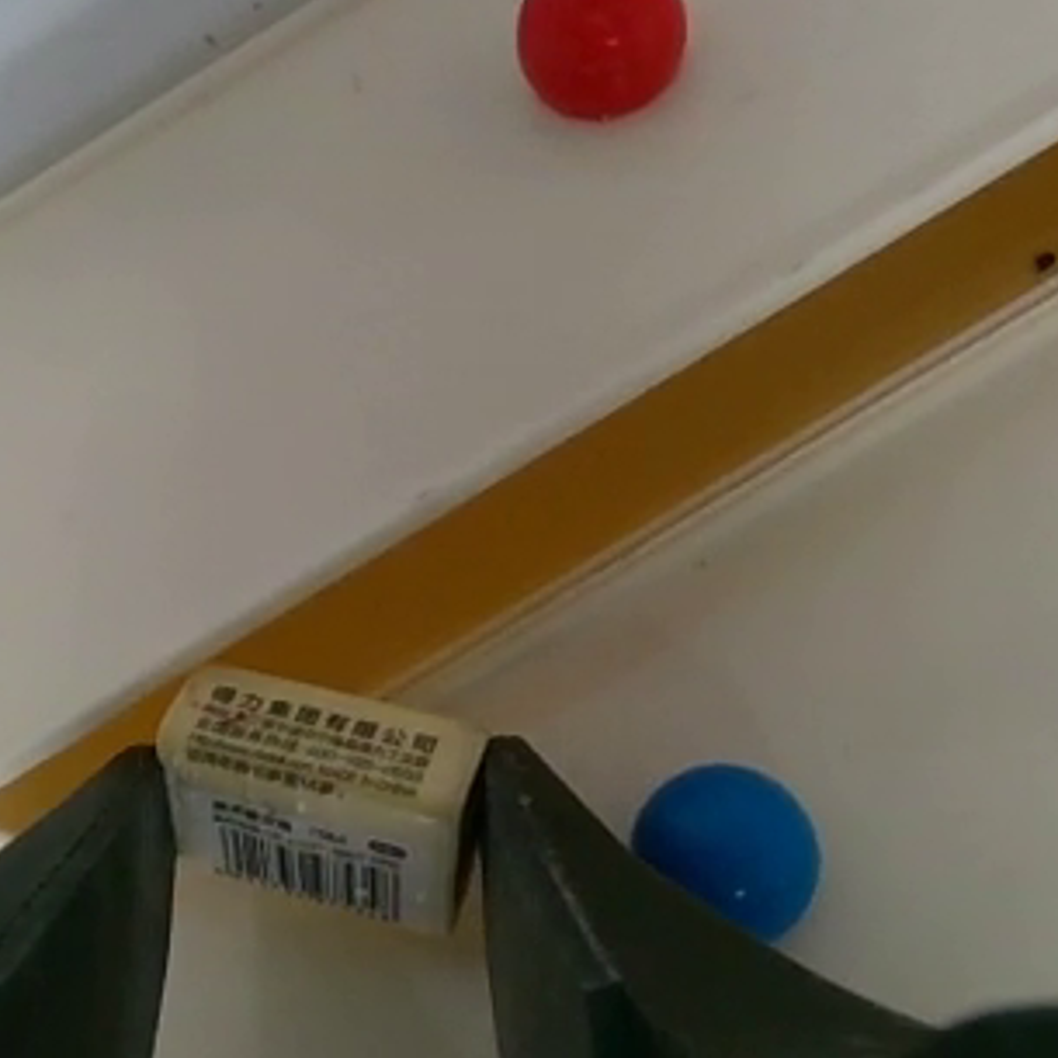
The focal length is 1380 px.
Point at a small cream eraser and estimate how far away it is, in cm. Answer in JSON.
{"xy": [317, 799], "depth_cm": 13.2}
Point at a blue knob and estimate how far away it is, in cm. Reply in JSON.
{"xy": [723, 848], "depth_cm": 13.9}
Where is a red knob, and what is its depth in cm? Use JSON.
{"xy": [601, 29], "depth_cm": 14.9}
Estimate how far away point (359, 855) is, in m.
0.136
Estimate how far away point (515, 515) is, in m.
0.157
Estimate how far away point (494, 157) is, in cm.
15.7
